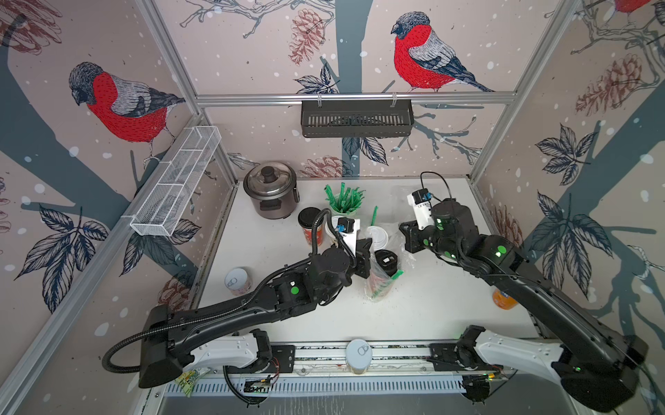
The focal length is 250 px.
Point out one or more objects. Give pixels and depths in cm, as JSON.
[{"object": "can on front rail", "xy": [358, 352], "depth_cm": 71.2}, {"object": "black hanging wire basket", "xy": [361, 118], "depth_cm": 108.1}, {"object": "silver rice cooker", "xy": [272, 191], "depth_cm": 93.9}]
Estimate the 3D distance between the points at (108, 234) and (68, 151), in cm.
20.2
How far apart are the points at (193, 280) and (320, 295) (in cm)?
67.7
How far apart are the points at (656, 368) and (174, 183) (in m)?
1.29
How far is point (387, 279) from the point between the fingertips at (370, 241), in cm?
10.9
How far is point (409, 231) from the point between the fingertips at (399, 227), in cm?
11.1
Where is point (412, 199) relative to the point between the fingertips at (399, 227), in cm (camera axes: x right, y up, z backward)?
1.0, 7.6, 8.9
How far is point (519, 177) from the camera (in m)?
0.93
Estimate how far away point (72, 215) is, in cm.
54.5
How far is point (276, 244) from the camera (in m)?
1.01
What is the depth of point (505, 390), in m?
0.70
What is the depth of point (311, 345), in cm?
78.4
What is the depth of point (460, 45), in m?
0.84
